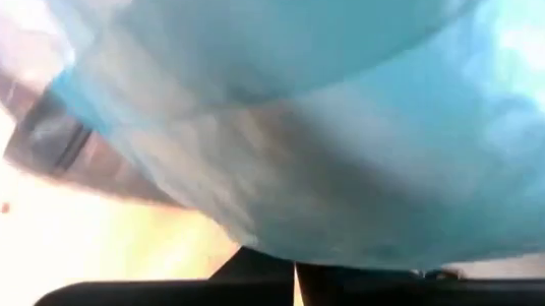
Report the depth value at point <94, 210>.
~263 millimetres
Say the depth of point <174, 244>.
~287 millimetres
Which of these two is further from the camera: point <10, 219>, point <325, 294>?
point <10, 219>
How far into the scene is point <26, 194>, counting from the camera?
~244 millimetres
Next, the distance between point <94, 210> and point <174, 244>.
~72 millimetres
